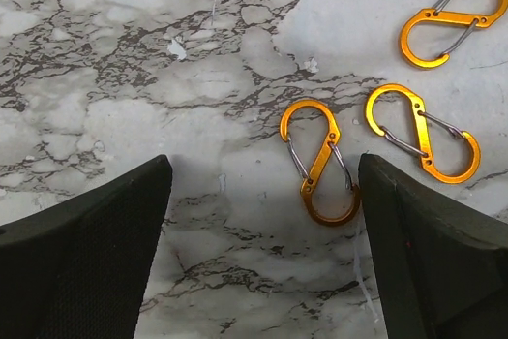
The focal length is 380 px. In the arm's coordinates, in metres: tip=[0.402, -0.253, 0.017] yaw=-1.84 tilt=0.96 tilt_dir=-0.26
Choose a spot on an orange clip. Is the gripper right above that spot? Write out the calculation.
Orange clip: pixel (311, 176)
Where the gripper would land: (265, 163)
Error right in the image: about 0.018 m
Error up in the image: about -0.005 m
Image right, in the arm's axes = (cos(yaw), sin(yaw)) = (cos(-1.84), sin(-1.84)) = (-0.266, -0.964)
Image up, in the arm's axes = (-sin(yaw), cos(yaw)) = (0.964, -0.266)
Move = error right * image right + error up * image up = 0.018 * (-0.266, -0.964) + (-0.005) * (0.964, -0.266) = (-0.010, -0.016) m
Goal = tip + move = (0.402, -0.253) + (-0.010, -0.016) = (0.392, -0.269) m
Length of the move = sqrt((-0.010)^2 + (-0.016)^2) = 0.019 m
Lined up (within 0.02 m)? 0.019 < 0.02, so yes
